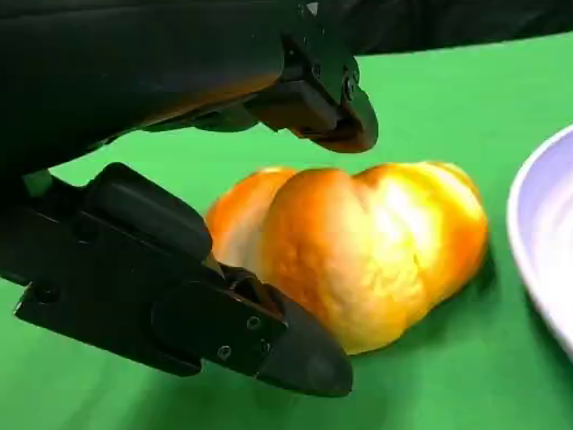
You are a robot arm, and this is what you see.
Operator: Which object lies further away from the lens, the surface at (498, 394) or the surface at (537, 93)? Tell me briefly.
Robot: the surface at (537, 93)
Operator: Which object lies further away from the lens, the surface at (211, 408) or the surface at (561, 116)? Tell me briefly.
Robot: the surface at (561, 116)
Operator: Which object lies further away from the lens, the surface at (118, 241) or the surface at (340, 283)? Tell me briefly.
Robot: the surface at (340, 283)
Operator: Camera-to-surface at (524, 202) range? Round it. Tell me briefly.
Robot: 15 centimeters, roughly.
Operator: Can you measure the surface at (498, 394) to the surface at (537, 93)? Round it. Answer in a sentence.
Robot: They're about 23 centimeters apart.
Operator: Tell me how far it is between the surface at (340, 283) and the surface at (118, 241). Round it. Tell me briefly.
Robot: About 7 centimeters.
